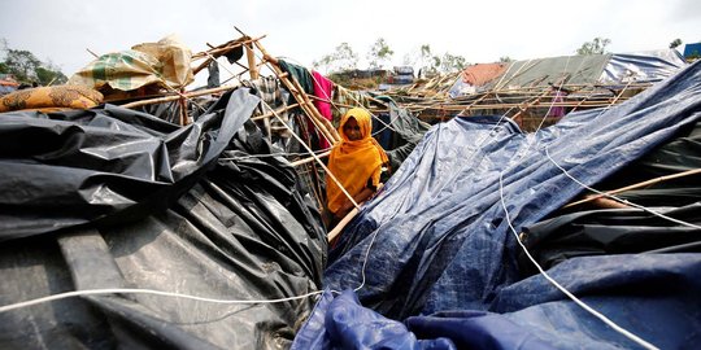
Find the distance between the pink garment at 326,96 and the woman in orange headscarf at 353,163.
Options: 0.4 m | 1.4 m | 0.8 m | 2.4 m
1.4 m
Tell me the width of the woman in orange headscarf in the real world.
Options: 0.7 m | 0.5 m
0.5 m
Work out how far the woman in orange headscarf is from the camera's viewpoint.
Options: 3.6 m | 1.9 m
3.6 m
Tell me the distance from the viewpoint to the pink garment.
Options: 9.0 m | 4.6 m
4.6 m
